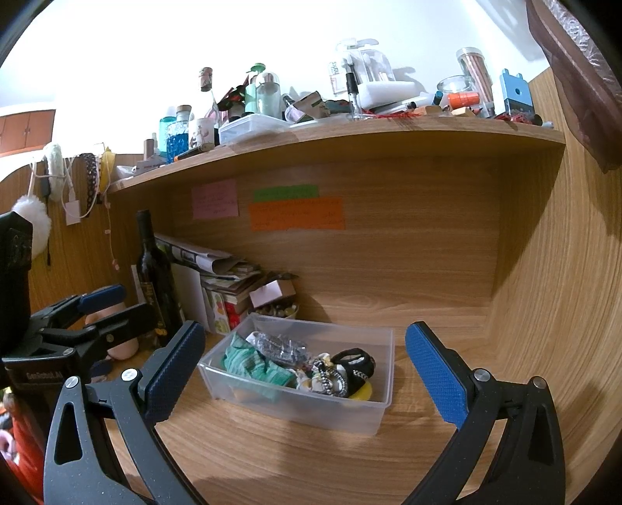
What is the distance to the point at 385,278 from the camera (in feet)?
1.505

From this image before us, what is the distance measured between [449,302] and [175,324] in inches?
21.76

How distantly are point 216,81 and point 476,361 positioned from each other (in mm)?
837

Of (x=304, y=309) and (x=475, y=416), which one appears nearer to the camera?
(x=475, y=416)

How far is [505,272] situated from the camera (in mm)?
323

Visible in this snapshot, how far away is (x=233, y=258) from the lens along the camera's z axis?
1.738ft

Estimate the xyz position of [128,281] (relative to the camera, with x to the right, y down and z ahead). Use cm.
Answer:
(-41.2, 5.7, 45.2)

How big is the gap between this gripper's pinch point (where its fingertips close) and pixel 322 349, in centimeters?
30.9

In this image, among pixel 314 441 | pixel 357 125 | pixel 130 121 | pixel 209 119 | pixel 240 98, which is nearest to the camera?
pixel 357 125

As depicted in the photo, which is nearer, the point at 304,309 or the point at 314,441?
the point at 314,441

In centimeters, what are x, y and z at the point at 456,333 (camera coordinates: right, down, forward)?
(31.7, 15.7, 40.8)

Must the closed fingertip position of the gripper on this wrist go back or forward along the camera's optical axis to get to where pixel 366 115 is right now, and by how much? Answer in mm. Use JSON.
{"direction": "forward", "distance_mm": 81}

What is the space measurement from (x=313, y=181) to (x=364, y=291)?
0.244m

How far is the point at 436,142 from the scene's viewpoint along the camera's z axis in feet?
0.777

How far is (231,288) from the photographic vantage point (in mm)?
455

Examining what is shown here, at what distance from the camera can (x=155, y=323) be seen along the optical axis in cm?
13.3

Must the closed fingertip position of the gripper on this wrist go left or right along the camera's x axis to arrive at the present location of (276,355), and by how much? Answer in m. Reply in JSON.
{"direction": "left", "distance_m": 0.040}

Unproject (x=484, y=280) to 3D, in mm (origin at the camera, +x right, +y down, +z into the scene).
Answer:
(361, 46, 382)

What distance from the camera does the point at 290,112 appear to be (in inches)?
10.35

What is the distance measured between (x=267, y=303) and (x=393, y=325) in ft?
0.896

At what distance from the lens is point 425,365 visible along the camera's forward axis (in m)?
0.084

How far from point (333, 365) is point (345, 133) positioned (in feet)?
0.944

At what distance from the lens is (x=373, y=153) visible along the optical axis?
32.9 cm

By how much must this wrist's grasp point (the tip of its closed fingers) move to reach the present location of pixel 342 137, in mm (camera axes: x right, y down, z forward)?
(37, -159, 91)

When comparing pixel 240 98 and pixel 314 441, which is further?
pixel 240 98

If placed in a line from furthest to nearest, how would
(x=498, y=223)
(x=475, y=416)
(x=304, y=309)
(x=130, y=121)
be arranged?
(x=130, y=121), (x=304, y=309), (x=498, y=223), (x=475, y=416)

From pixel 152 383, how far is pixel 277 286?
1.329 ft
